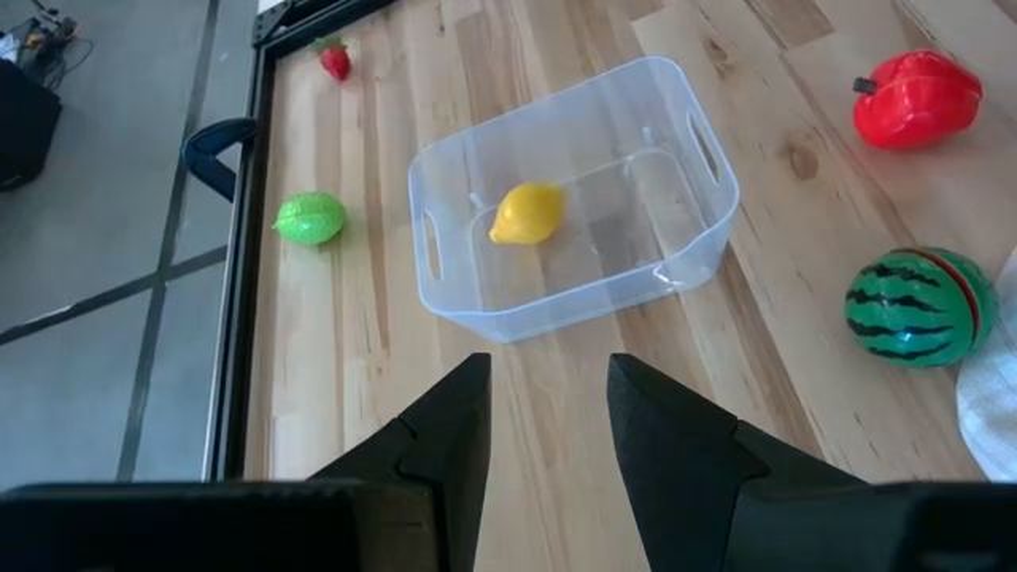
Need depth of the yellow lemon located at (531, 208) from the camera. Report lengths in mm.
377 mm
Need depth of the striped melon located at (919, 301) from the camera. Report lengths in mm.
248 mm
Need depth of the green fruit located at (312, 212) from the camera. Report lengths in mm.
450 mm
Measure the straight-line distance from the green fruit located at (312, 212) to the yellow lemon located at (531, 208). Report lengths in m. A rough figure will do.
0.20 m
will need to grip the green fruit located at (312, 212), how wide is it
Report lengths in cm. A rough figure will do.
6 cm
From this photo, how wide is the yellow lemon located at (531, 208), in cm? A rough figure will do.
5 cm
